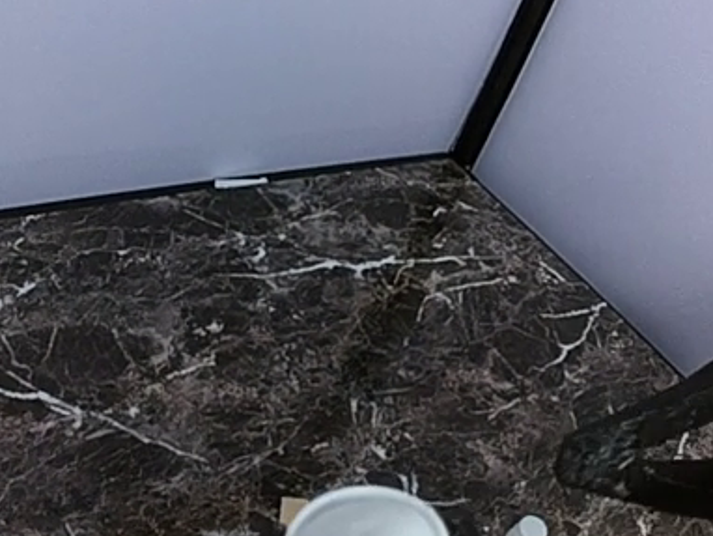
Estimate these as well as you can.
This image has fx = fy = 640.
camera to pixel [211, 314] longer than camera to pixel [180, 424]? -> Yes
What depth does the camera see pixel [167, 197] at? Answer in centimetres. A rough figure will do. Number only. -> 61
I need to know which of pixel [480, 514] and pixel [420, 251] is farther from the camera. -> pixel [420, 251]
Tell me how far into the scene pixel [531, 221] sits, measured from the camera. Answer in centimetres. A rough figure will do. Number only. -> 89
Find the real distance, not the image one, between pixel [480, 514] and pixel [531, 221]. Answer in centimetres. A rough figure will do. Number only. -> 53
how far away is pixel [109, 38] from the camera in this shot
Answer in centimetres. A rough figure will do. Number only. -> 50
